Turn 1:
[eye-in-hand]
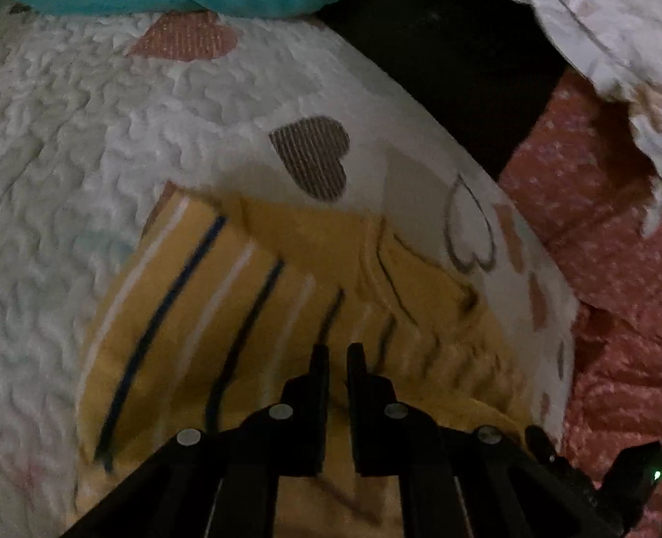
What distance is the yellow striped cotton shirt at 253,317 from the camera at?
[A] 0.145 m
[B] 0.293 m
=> [A]
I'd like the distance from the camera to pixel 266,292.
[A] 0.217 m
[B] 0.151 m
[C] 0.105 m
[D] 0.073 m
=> [B]
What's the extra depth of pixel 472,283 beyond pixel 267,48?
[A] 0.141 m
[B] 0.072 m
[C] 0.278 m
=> [B]
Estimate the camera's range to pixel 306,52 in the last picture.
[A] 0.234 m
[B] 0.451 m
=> [A]
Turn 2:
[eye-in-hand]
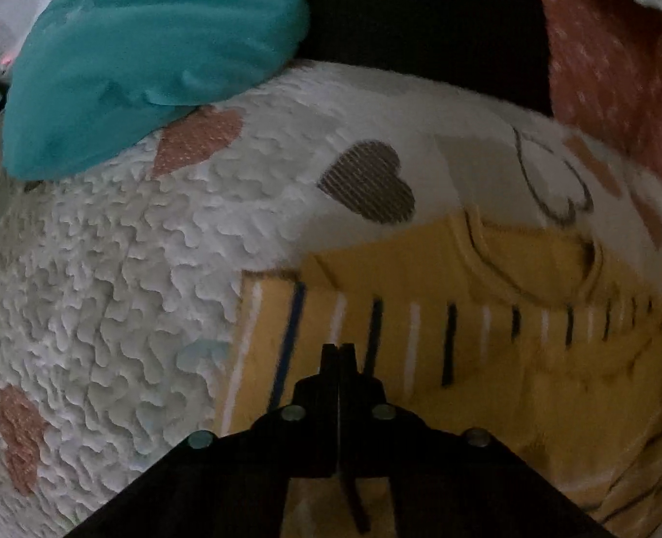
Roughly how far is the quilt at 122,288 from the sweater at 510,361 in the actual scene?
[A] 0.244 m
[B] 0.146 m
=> [A]
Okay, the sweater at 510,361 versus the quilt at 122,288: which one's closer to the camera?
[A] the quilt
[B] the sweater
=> [B]
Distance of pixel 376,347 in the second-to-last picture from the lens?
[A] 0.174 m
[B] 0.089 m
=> [A]
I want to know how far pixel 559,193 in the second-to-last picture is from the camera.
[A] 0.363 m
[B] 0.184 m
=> [A]
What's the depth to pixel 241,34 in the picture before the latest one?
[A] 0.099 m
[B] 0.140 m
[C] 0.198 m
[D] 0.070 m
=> [C]
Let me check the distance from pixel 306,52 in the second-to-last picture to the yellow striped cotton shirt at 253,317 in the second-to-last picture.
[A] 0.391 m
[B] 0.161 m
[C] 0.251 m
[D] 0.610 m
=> [C]
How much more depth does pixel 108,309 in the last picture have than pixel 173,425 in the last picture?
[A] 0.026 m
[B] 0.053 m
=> [A]
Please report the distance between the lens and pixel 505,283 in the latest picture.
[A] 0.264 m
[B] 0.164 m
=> [B]
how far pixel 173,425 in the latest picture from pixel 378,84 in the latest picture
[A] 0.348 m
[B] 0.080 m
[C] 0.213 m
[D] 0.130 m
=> [A]
